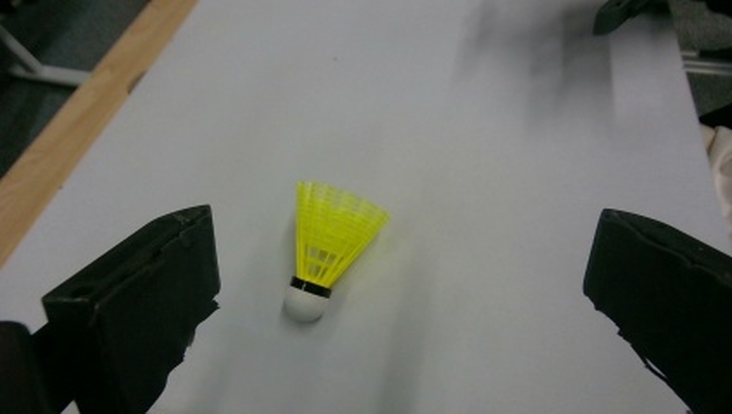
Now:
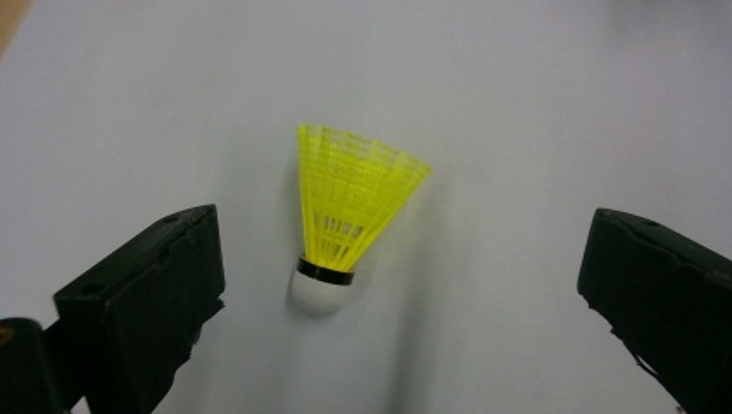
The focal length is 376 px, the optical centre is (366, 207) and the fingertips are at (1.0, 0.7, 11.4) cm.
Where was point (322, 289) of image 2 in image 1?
[308, 298]
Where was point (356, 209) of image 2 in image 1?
[333, 240]
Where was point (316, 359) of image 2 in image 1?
[300, 358]
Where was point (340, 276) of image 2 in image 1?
[321, 289]
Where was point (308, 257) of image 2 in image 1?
[298, 274]
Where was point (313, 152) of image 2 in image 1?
[305, 199]
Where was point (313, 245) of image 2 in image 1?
[302, 266]
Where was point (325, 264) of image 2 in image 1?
[310, 279]
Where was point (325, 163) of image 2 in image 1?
[312, 206]
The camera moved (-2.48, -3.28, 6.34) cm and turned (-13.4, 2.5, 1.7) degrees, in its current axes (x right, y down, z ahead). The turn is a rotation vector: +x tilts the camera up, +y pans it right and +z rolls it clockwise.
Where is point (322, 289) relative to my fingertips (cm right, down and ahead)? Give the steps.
In image 1: (308, 298)
Lens distortion: small
Without the rotation = (308, 298) rotated by (13.4, -2.5, -1.7) degrees = (294, 211)
Shift in y = 211 - 289 = -78 px
Pixels from centre = 211 - 207 = 4 px
Depth = (focal length * move down - pixels from centre * move ahead) / shift = (376 * (-3.28) - 4 * 6.34) / (-78) = (-1233.28 - 25.36) / (-78) = -1258.64 / (-78) = 16.1 cm
Right of the camera = (x - centre x) * depth / focal length = (322 - 366) * 16.1 / 376 = -1.9 cm
Down from the camera = (y - centre y) * depth / focal length = (289 - 207) * 16.1 / 376 = 3.5 cm
Offset = (right, down, depth) - fingertips = (-1.9, 3.5, 16.1) - (1.0, 0.7, 11.4) = (-2.9, 2.8, 4.7) cm
Would closing now pinch that exact spot? no
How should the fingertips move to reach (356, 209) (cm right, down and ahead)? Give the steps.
In image 1: (333, 240)
Lens distortion: small
Without the rotation = (333, 240) rotated by (13.4, -2.5, -1.7) degrees = (316, 153)
Shift in y = 153 - 209 = -56 px
Pixels from centre = 153 - 207 = -54 px
Depth = (focal length * move down - pixels from centre * move ahead) / shift = (376 * (-3.28) - (-54) * 6.34) / (-56) = (-1233.28 - (-342.36)) / (-56) = -890.92 / (-56) = 15.9 cm
Right of the camera = (x - centre x) * depth / focal length = (356 - 366) * 15.9 / 376 = -0.4 cm
Down from the camera = (y - centre y) * depth / focal length = (209 - 207) * 15.9 / 376 = 0.1 cm
Offset = (right, down, depth) - fingertips = (-0.4, 0.1, 15.9) - (1.0, 0.7, 11.4) = (-1.4, -0.6, 4.5) cm
Would closing now pinch that exact spot? no
